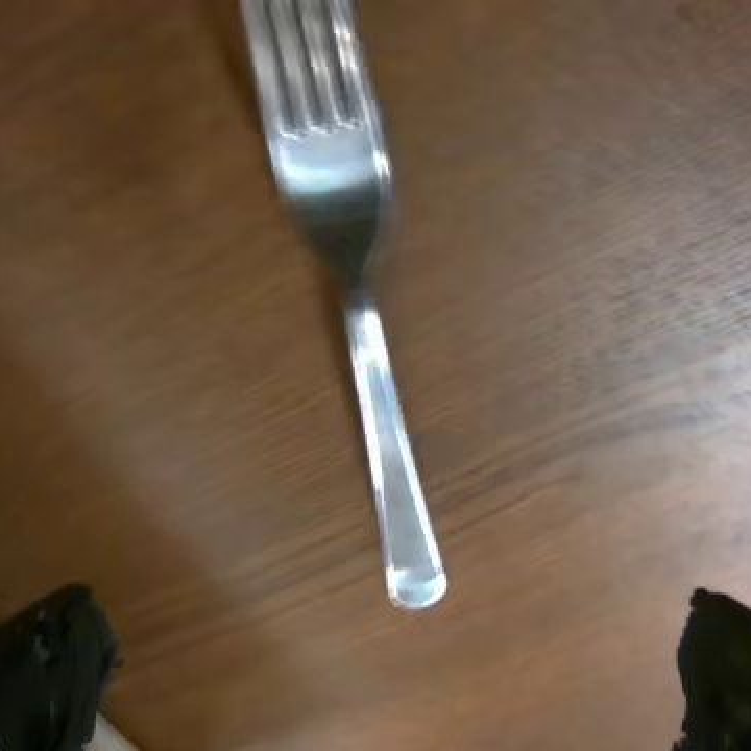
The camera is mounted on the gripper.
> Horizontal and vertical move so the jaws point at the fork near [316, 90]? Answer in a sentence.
Jog 1.8 cm left and 6.5 cm up.
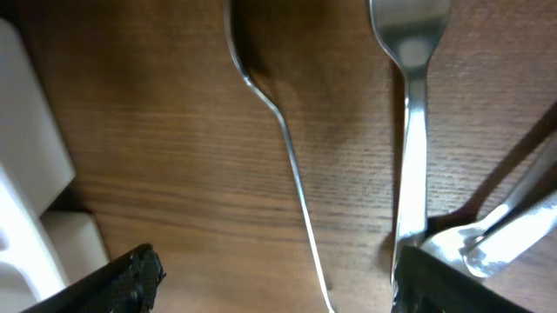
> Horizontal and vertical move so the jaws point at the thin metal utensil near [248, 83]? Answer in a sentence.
Jog 1.2 cm left and 4.9 cm up.
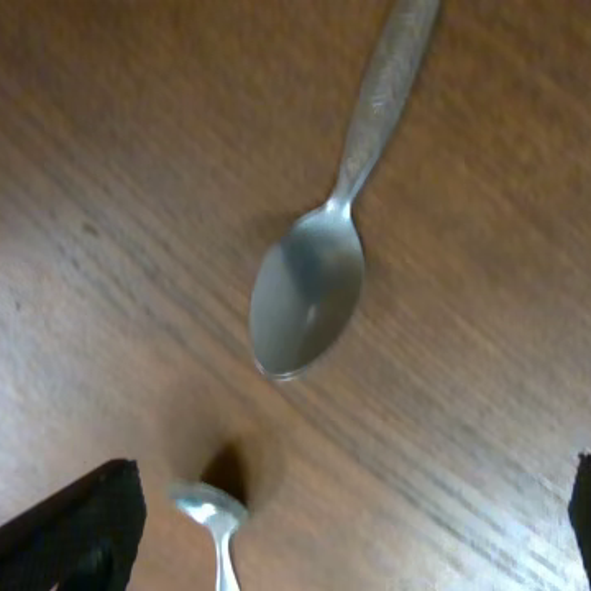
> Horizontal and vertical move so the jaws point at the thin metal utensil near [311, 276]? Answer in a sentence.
Jog 1.4 cm left and 1.1 cm up.
